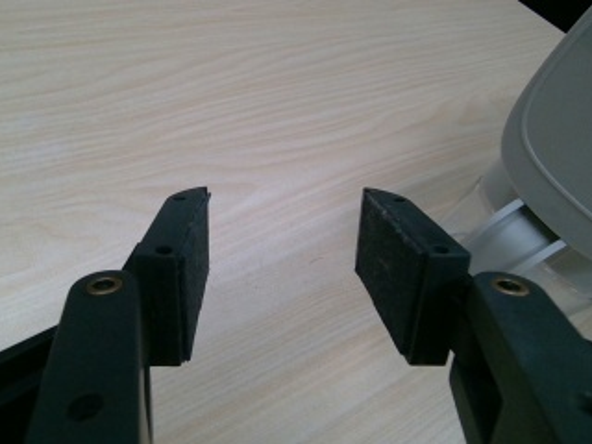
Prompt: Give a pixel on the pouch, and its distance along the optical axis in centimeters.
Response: I can't find the pouch in this picture.

Prompt: Let me know the depth of the container. Answer in centimeters.
Response: Close to 15.7 cm.

Prompt: Do you have the pale wood-grain tabletop in sight? Yes or no?
Response: Yes

Prompt: Locate the grey lid and estimate the distance from the camera (centimeters).
Response: 589,147, 13.2 cm

